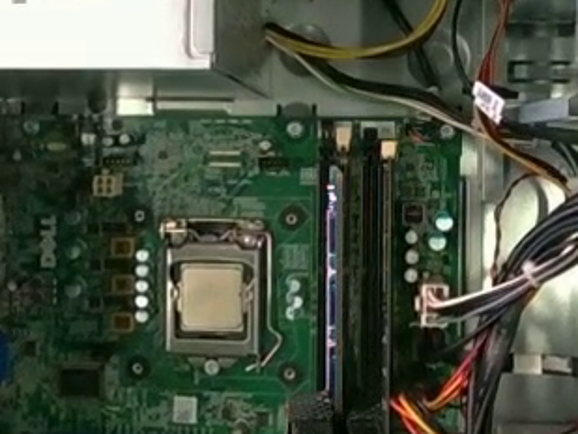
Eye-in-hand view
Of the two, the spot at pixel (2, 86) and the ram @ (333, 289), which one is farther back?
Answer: ram @ (333, 289)
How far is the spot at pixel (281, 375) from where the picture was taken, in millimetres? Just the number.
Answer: 368
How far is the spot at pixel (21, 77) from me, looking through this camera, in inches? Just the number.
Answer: 9.9
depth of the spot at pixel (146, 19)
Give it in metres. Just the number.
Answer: 0.217
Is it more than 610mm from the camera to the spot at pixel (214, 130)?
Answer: no
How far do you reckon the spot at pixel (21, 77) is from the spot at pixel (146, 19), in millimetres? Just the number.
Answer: 61
